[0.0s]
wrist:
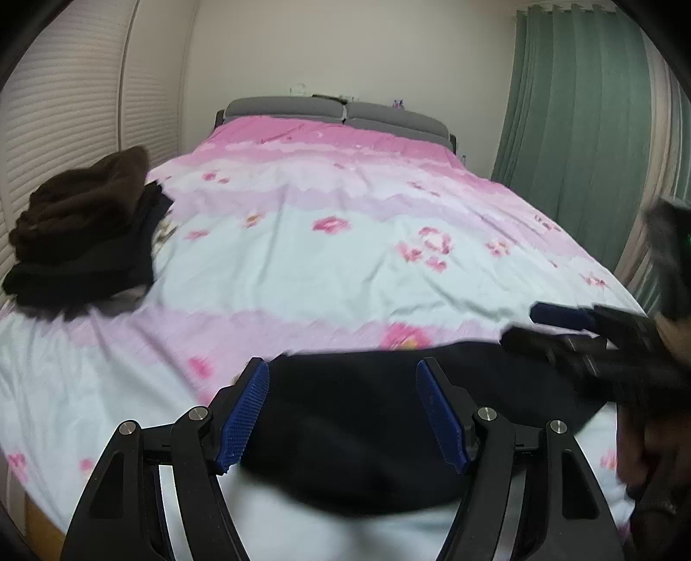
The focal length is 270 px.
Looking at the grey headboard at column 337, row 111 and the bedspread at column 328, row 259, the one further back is the grey headboard.
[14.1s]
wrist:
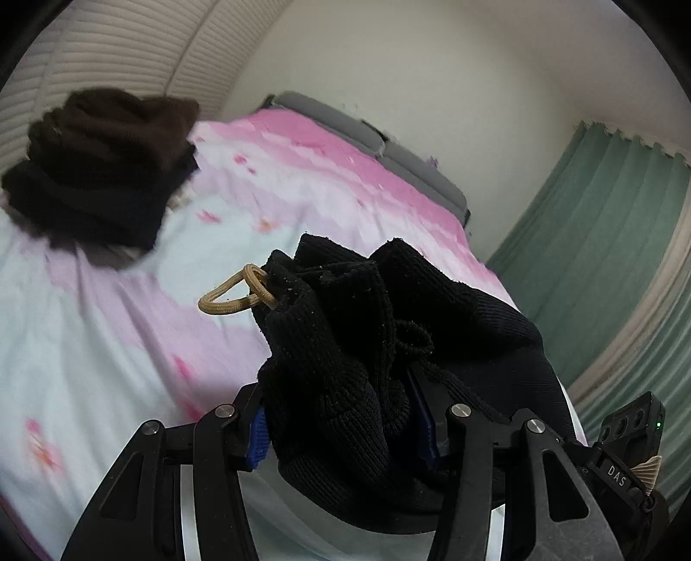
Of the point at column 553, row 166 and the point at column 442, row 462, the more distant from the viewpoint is the point at column 553, row 166.
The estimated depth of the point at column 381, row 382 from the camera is 0.08 meters.
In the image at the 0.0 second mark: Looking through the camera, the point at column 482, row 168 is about 2.24 meters away.
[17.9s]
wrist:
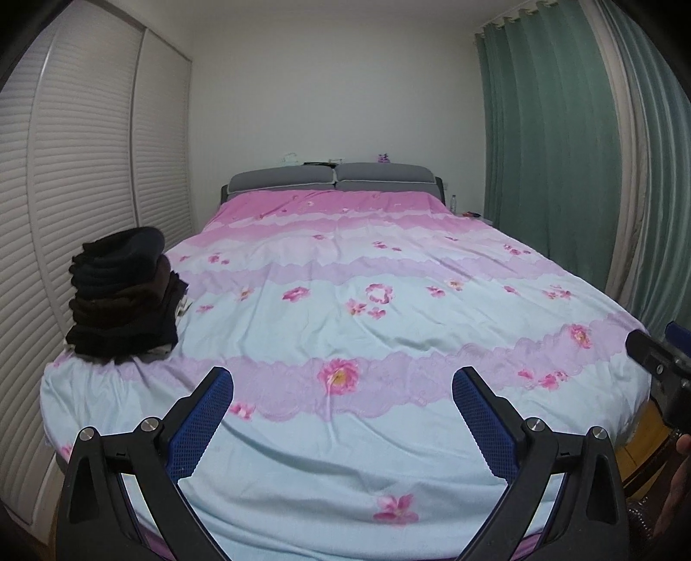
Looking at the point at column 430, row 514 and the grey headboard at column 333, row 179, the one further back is the grey headboard at column 333, row 179.
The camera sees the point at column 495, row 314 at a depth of 0.57 meters.
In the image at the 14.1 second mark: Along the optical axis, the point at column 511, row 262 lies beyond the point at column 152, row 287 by 1.90 meters.
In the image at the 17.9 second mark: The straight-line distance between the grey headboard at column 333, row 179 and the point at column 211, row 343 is 1.95 meters.
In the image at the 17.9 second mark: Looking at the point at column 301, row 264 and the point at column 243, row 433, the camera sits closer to the point at column 243, row 433.
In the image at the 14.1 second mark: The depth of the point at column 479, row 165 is 2.08 meters.
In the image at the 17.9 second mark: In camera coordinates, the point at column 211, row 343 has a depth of 0.50 meters.
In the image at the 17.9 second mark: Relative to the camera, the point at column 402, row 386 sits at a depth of 0.42 meters.
